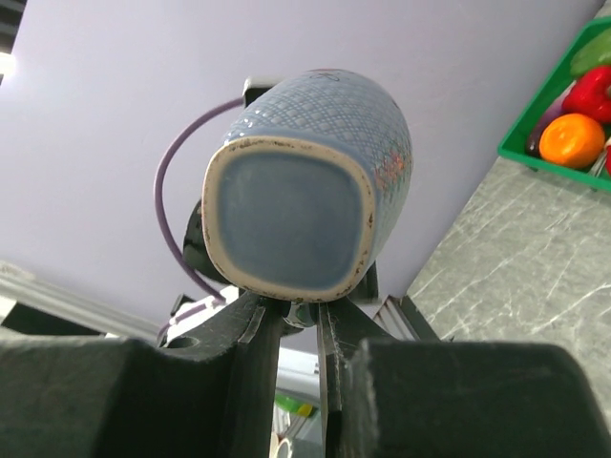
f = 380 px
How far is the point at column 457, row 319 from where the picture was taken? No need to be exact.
The depth is 0.65 m.
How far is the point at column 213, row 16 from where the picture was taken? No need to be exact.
The depth is 0.65 m.
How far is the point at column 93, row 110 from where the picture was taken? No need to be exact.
The depth is 0.67 m.
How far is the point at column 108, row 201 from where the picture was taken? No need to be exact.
The depth is 0.73 m.
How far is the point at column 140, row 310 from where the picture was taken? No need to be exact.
The depth is 0.81 m.
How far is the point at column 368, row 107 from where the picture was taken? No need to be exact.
The depth is 0.11 m.
